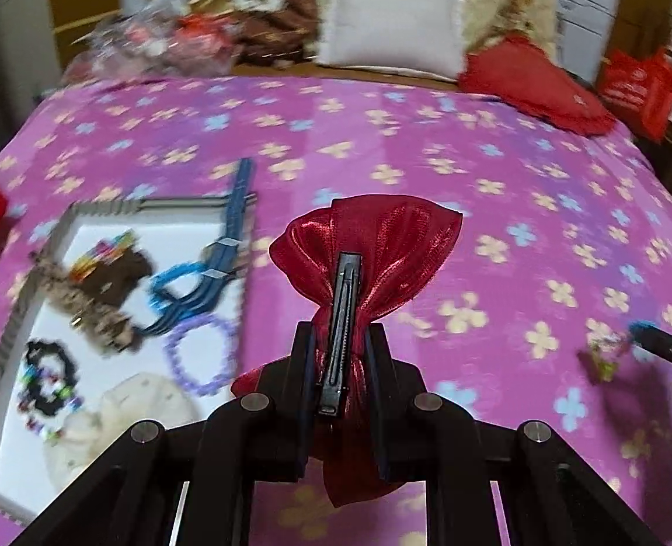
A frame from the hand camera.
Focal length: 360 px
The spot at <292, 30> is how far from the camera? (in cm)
75.4
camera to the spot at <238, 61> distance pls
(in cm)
80.2
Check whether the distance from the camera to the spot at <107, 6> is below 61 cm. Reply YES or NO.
NO.
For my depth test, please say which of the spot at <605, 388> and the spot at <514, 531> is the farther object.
spot at <605, 388>
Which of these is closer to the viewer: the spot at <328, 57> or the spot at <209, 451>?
spot at <209, 451>
